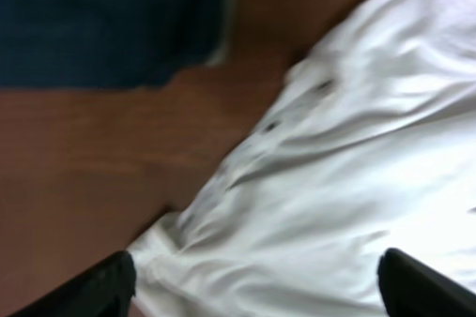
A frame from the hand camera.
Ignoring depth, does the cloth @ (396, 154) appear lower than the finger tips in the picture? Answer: No.
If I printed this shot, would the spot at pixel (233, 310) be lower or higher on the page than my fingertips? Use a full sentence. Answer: In the shot, the spot at pixel (233, 310) appears lower than the fingertips.
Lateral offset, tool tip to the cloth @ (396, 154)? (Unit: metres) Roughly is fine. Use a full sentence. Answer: The lateral move that lines the hand up with the cloth @ (396, 154) is 0.12 metres right.
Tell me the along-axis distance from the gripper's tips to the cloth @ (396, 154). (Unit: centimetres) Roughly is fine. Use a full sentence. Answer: The approach-axis offset between the TCP and the cloth @ (396, 154) is 17 centimetres.
